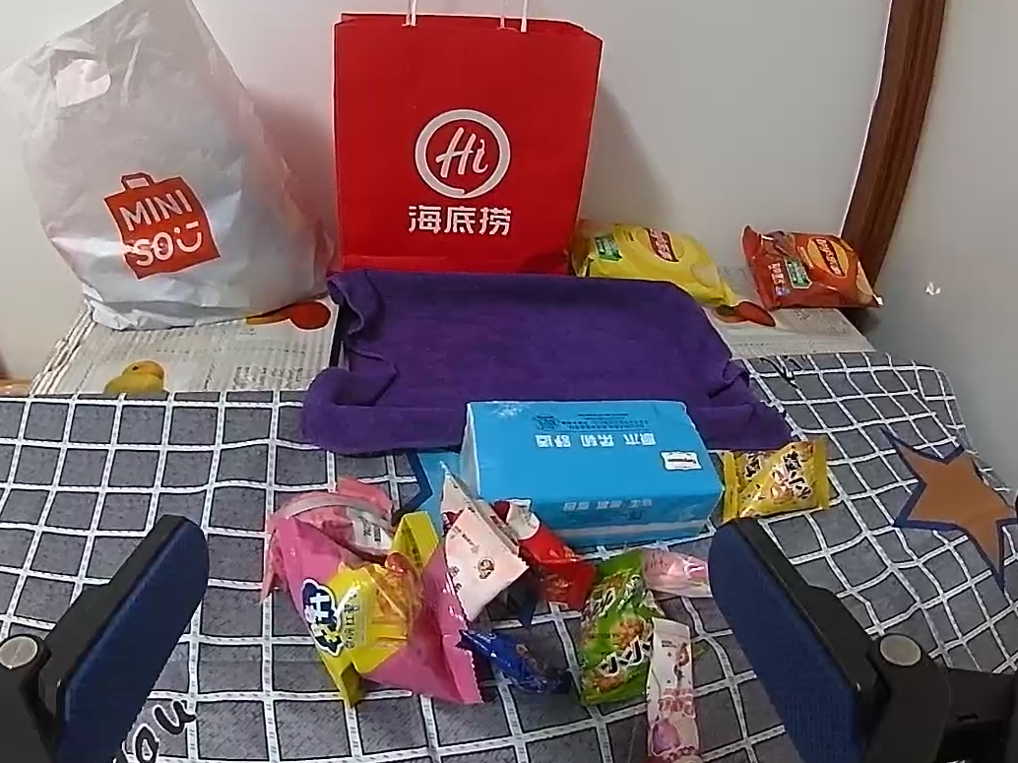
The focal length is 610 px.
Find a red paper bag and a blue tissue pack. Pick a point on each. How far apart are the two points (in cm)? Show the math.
Red paper bag: pixel (462, 120), depth ≈ 49.3 cm
Blue tissue pack: pixel (620, 472), depth ≈ 34.7 cm
Offset across the image ≈ 28.4 cm
Depth offset = 49.3 - 34.7 = 14.6 cm
Distance = sqrt(offset across the image^2 + depth offset^2) = sqrt(28.4^2 + 14.6^2) = 31.9 cm
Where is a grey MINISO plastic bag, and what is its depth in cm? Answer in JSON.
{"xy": [161, 191], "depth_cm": 44.9}
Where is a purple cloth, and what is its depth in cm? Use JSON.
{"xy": [429, 347], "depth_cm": 52.8}
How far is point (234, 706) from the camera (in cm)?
25.5
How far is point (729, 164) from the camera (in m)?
0.650
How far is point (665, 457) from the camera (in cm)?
35.6
